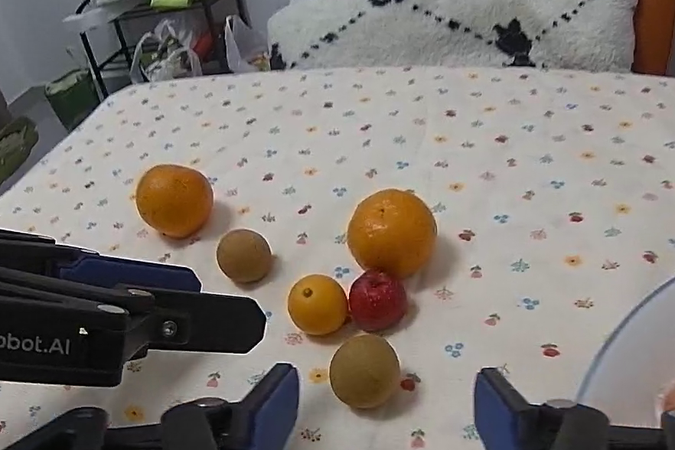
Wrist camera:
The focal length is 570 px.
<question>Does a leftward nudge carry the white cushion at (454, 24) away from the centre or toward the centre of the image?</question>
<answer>toward the centre</answer>
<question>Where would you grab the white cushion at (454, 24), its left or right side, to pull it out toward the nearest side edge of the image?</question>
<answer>right</answer>
